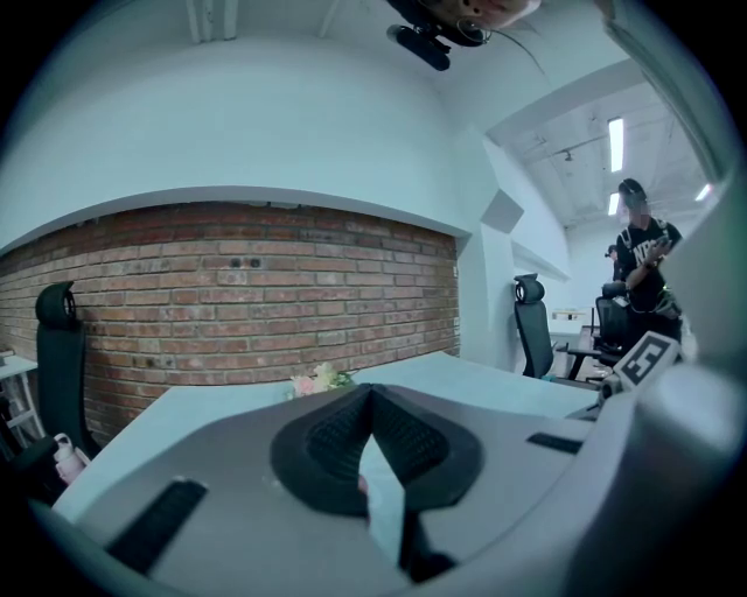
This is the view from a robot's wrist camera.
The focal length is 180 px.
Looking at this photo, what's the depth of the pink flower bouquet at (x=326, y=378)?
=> I'd say 47.7cm.
